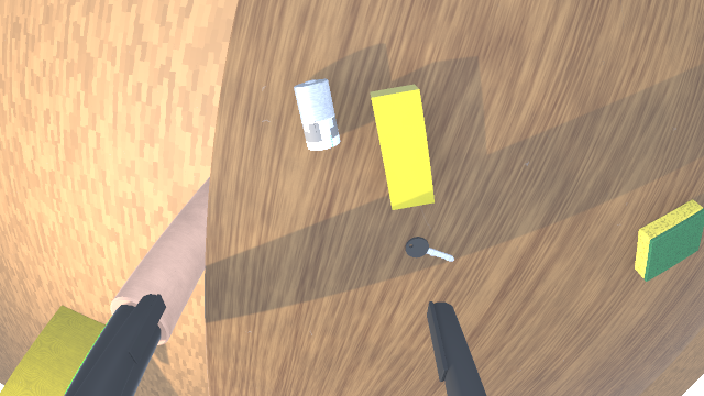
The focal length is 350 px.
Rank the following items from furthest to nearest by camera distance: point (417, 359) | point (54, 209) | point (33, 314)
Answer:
point (33, 314) → point (54, 209) → point (417, 359)

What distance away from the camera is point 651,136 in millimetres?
271

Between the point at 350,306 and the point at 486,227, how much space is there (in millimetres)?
167

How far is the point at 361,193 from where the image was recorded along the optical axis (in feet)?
1.006

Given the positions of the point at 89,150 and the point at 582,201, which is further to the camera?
the point at 89,150

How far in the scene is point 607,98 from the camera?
25.8 cm

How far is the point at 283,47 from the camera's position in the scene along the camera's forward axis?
0.250m

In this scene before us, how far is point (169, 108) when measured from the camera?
3.399 ft

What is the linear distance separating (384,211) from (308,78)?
0.439 feet

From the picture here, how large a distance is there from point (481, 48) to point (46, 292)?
2.411 metres

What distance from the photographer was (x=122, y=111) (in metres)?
1.035

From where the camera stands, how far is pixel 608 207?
310 mm

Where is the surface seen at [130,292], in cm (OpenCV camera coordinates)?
(-27.4, 11.6, 36.5)

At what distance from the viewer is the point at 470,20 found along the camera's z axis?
23.7cm

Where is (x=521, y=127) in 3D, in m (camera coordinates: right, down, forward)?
(0.147, -0.061, 0.275)

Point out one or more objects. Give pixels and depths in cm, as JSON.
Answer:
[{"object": "battery", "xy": [317, 114], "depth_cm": 24.9}, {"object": "key", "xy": [424, 249], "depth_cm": 33.0}, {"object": "block", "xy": [404, 145], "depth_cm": 26.2}, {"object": "sponge", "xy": [669, 240], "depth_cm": 29.6}]

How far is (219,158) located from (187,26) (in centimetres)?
88.5
